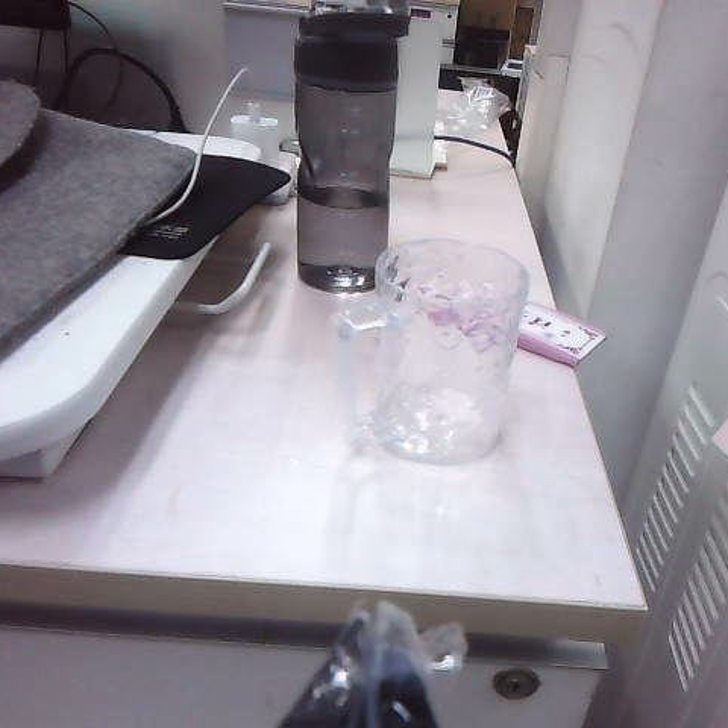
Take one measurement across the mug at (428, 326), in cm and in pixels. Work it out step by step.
Real size ≈ 12.3 cm
Opposite edges: (403, 457), (445, 240)
Size in pixels = √((445 − 403)² + (457 − 240)²) = 221 px
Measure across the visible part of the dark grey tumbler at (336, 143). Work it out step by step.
Real size ≈ 6.8 cm
Opposite edges: (297, 140), (391, 149)
Size in pixels = √((391 − 297)² + (149 − 140)²) = 94 px
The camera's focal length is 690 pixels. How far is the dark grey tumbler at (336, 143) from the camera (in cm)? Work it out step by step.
Distance = focal length × real size ÷ size in pixels = 690 × 6.8 ÷ 94 = 49.9 cm
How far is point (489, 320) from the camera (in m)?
0.339
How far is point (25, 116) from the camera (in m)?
0.494
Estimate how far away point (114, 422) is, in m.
0.383
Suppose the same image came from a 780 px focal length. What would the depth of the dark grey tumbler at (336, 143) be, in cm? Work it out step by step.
Distance = focal length × real size ÷ size in pixels = 780 × 6.8 ÷ 94 = 56.4 cm
